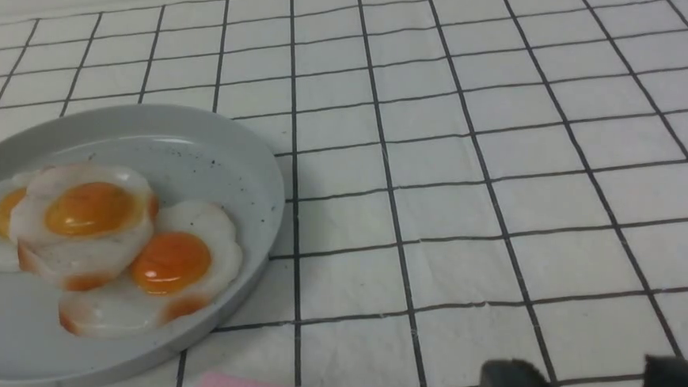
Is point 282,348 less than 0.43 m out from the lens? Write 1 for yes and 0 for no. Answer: 1
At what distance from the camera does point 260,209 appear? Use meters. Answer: Roughly 0.346 m from the viewpoint.
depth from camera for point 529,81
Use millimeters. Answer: I'd say 423 mm.
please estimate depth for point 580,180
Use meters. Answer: Somewhere near 0.354 m.
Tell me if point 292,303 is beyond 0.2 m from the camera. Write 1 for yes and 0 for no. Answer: 1
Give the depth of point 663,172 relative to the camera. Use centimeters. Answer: Depth: 35.5 cm.
